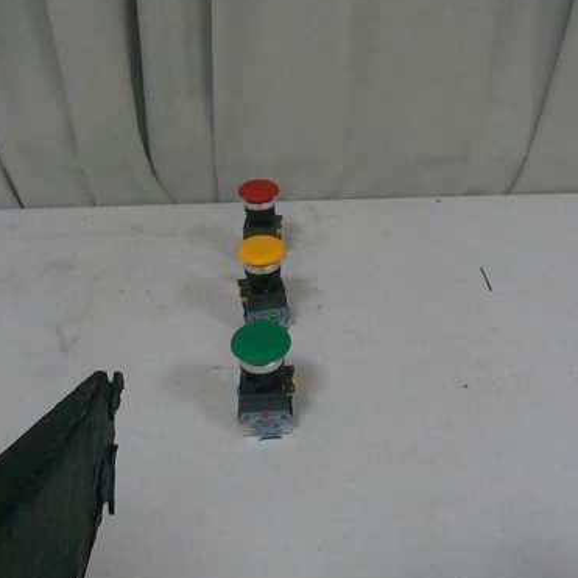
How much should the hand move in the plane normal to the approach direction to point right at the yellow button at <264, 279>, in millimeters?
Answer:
33 mm to the left / 203 mm down
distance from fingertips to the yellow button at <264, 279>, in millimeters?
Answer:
386 mm
